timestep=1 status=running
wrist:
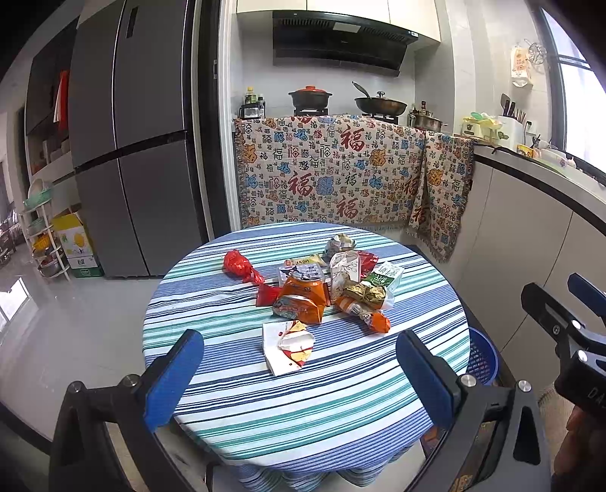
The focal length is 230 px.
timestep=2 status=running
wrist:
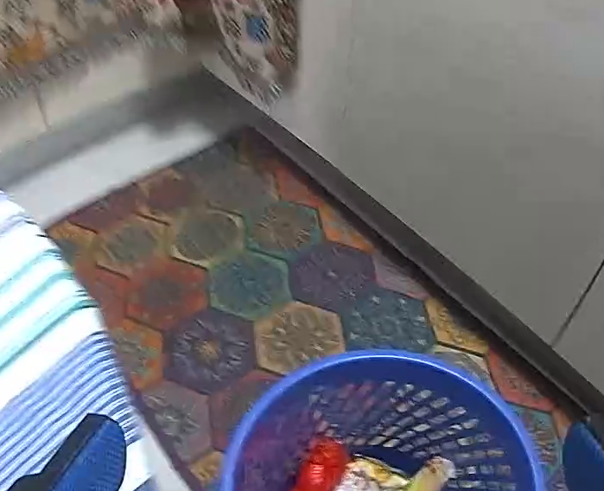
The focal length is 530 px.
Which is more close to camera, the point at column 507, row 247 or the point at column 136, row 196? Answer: the point at column 507, row 247
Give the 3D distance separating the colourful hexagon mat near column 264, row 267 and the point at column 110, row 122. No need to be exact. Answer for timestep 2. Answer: 489 mm
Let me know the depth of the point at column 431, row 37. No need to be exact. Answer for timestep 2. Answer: 555 mm
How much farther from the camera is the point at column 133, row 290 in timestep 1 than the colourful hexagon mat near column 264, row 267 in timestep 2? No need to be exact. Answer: 354 mm
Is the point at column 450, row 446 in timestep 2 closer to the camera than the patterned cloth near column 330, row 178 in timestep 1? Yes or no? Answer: yes
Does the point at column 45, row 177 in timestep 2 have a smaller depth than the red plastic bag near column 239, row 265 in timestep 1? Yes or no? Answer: no
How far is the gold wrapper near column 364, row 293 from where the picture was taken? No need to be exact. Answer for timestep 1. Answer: 369 mm
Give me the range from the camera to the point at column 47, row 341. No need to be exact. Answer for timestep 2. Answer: 222 mm
